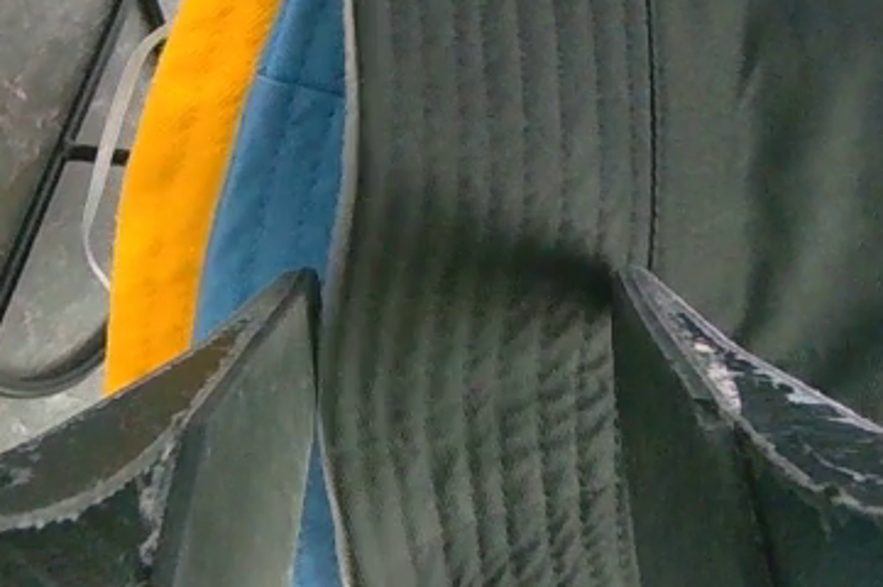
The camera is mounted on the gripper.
- How much reach is still needed along the approach axis to get level with the black fabric hat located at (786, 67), in cm? Number only.
= 3.1
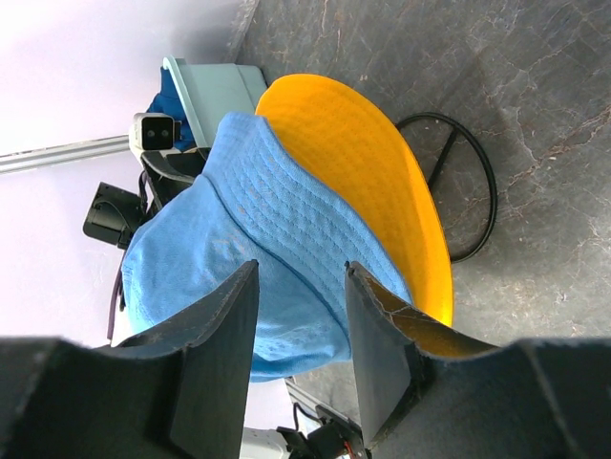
- How much reach is still needed along the approach axis to get level with the yellow brim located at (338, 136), in cm? Number only.
= 12.2
